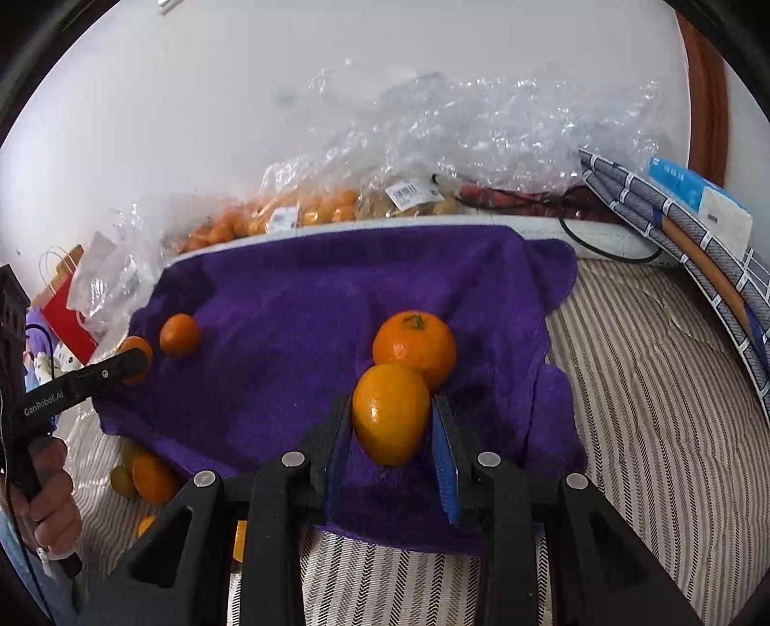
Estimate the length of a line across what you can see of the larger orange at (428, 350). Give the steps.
Real span ≈ 4.2 cm
Endpoints: (380, 328), (456, 363)
Span in the image = √((456 - 380)² + (363 - 328)²) = 84 px
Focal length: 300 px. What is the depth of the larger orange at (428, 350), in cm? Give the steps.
Distance = focal length × real span / span in the image = 300 × 4.2 / 84 = 15.0 cm
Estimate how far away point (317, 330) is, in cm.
20.8
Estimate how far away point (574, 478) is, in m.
0.06
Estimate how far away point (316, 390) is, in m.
0.17
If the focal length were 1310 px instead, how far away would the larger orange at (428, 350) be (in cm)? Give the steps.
Distance = focal length × real span / span in the image = 1310 × 4.2 / 84 = 65.5 cm
